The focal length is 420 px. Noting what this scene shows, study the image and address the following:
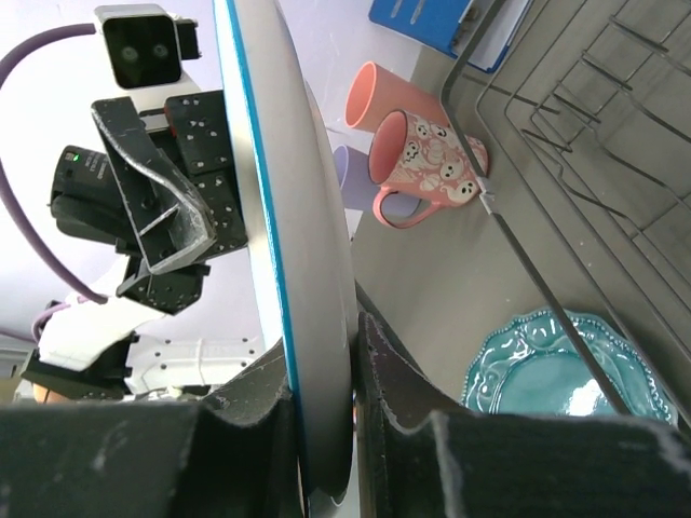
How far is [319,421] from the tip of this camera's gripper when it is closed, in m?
0.064

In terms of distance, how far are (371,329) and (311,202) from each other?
0.051 meters

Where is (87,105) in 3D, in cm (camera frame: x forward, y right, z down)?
(67.5, -41.6, -25.4)

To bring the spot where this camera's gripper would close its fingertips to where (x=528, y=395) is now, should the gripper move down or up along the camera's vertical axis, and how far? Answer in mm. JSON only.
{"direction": "down", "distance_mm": 99}

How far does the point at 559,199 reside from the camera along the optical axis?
1.290ft

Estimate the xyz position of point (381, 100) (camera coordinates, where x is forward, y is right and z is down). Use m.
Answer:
(0.525, 0.045, -0.201)

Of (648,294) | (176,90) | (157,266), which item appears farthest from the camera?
(648,294)

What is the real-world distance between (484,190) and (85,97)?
0.663 metres

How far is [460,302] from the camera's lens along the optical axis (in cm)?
49.5

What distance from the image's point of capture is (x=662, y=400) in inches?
10.48

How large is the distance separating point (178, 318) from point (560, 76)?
0.795 metres

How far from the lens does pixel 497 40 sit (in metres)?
0.499

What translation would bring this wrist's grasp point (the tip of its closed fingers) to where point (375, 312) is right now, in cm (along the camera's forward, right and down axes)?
(50.8, 5.0, 5.7)

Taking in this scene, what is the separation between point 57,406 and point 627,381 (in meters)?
0.347

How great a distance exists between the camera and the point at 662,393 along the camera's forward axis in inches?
10.50

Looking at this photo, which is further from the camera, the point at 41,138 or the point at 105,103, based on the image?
the point at 41,138

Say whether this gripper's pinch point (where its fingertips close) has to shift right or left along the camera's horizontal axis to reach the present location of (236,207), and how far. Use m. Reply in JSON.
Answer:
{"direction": "left", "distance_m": 0.064}

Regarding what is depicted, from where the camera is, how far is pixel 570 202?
14.20 inches

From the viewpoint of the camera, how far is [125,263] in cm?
40.5

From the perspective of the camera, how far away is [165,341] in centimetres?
55.9

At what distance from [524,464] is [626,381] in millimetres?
327

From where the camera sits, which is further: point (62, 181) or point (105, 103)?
point (62, 181)

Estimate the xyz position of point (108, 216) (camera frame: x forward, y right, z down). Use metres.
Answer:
(0.307, -0.174, -0.034)

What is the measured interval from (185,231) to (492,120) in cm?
41.8

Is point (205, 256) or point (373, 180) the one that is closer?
point (205, 256)

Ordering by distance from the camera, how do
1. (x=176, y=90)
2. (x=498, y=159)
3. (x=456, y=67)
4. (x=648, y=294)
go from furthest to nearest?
(x=498, y=159) → (x=456, y=67) → (x=648, y=294) → (x=176, y=90)

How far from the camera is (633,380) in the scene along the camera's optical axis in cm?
28.7
